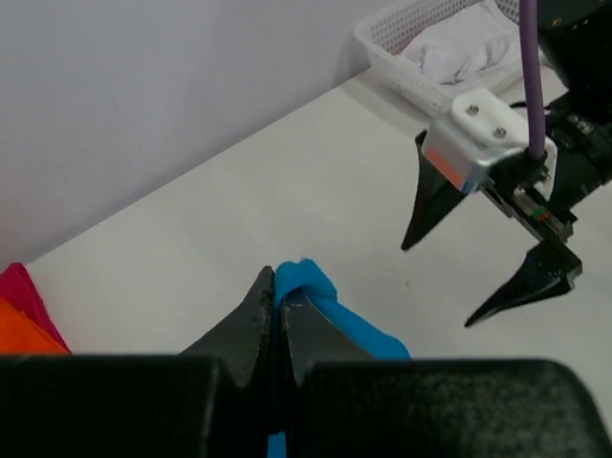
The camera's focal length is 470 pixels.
Input: Please determine how far apart the red cloth at <4, 285> and the surface at <122, 364> are.
Output: 747 millimeters
Input: Give me the difference in range between the surface at <10, 184> and the surface at <122, 364>, the first being farther.
Output: 581 millimeters
Input: Estimate the camera's range to the surface at <31, 324>.
Output: 590 millimeters
Input: What distance separates the surface at <83, 64> from the camera?
Output: 573 millimeters
Input: I'd like to know the distance between the surface at <10, 184> and the surface at <541, 42>.
Output: 646 millimeters
Input: For this photo, is the surface at <240, 300> or the surface at <541, 42> closer to the camera?
Output: the surface at <541, 42>
